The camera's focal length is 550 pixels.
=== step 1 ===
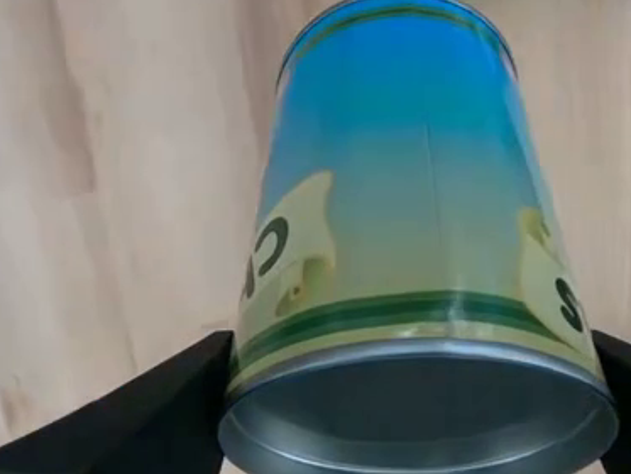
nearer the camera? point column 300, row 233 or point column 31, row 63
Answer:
point column 300, row 233
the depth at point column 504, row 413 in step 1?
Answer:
around 9.3 centimeters
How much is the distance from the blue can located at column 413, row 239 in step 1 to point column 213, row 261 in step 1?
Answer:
around 32.0 centimeters
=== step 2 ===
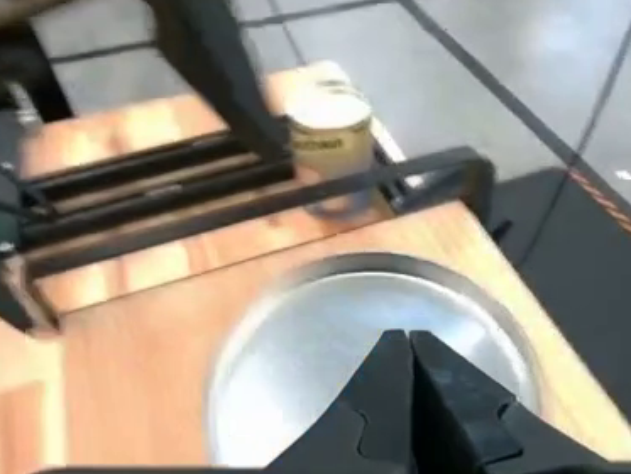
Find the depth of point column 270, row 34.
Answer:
around 251.5 centimeters
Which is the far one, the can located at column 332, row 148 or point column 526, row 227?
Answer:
point column 526, row 227
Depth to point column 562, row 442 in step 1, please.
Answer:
around 9.2 centimeters
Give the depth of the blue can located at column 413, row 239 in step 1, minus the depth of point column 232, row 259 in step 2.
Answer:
-37.6 centimeters
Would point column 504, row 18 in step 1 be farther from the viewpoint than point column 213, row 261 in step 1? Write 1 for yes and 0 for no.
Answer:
0
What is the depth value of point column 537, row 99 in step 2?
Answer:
around 206.1 centimeters
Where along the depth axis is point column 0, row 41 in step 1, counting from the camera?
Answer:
around 37.8 centimeters
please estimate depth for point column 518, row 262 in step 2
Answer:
around 150.9 centimeters
